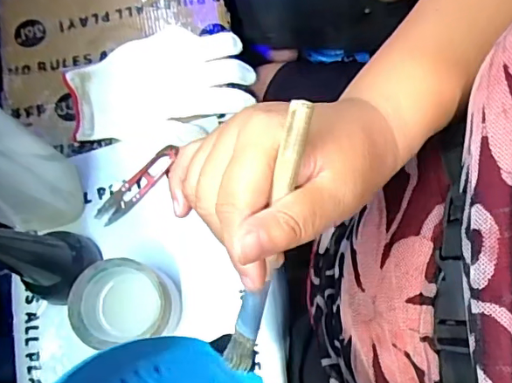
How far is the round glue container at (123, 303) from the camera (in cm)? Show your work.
Edges: (67, 305), (181, 306)
Real size ≈ 10.4 cm
Apparent size = sqrt((181 - 67)^2 + (306 - 305)^2) = 114 px
Focal length ≈ 490 px
Distance from the camera = focal length * real size / apparent size = 490 * 10.4 / 114 = 44.7 cm
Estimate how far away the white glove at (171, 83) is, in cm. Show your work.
Edges: (75, 113), (253, 69)
Real size ≈ 19.2 cm
Apparent size = sqrt((253 - 75)^2 + (113 - 69)^2) = 183 px
Distance from the camera = focal length * real size / apparent size = 490 * 19.2 / 183 = 51.4 cm
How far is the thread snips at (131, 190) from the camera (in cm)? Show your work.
Edges: (100, 219), (175, 145)
Real size ≈ 10.6 cm
Apparent size = sqrt((175 - 100)^2 + (219 - 145)^2) = 105 px
Distance from the camera = focal length * real size / apparent size = 490 * 10.6 / 105 = 49.5 cm
